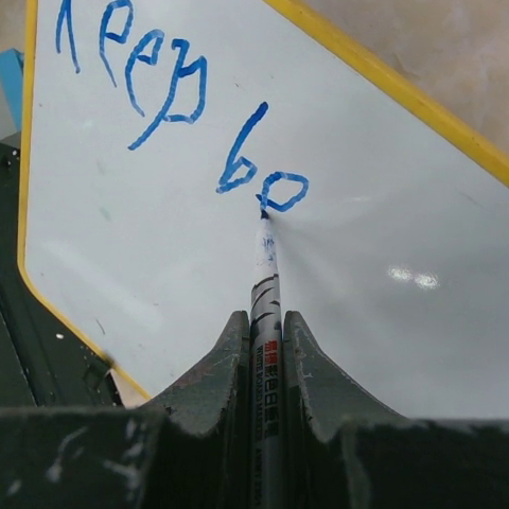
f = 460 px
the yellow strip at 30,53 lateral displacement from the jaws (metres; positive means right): -0.116
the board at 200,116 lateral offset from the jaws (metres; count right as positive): -0.030
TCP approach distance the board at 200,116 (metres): 0.081
